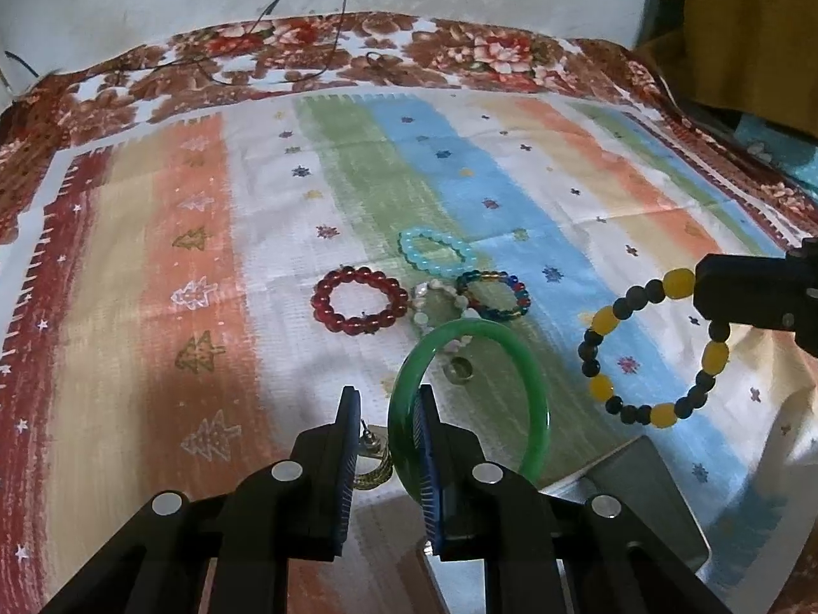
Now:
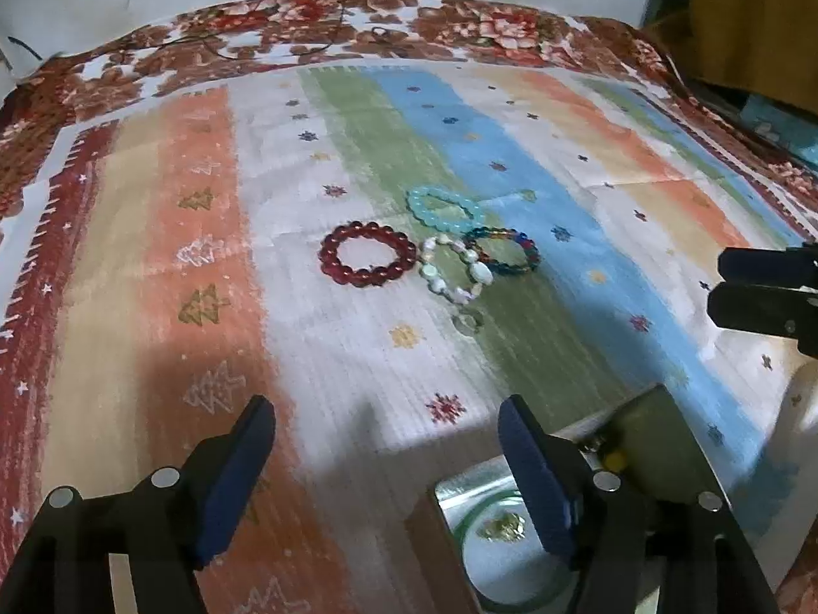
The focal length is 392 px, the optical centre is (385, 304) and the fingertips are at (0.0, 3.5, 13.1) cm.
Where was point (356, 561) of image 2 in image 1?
[351, 603]
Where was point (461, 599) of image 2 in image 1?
out of view
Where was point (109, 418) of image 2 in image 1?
[110, 463]
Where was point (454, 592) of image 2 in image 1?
out of view
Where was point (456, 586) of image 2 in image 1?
out of view
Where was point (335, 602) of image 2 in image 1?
out of view
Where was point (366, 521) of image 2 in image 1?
[360, 566]
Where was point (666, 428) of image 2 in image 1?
[647, 469]
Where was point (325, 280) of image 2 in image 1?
[318, 328]
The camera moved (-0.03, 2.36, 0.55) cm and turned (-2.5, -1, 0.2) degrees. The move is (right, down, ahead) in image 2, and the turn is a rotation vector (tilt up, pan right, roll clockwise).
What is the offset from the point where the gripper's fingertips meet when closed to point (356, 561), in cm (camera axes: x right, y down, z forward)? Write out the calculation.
In image 1: (351, 603)
Lens distortion: too large to triangulate
Depth by eye: about 16.8 cm
Right of the camera: about -1.5 cm
Down from the camera: about 13.1 cm
From the fingertips = (right, down, depth) - fingertips = (-1.5, 13.1, 16.8) - (0.0, 3.5, 13.1) = (-1.5, 9.6, 3.7) cm
Between the fingers? no
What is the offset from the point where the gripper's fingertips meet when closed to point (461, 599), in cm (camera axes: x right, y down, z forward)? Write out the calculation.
In image 1: out of view, so can't triangulate
Depth by eye: about 11.7 cm
Right of the camera: about 2.9 cm
Down from the camera: about 11.3 cm
From the fingertips = (right, down, depth) - fingertips = (2.9, 11.3, 11.7) - (0.0, 3.5, 13.1) = (2.9, 7.8, -1.4) cm
Between the fingers? no
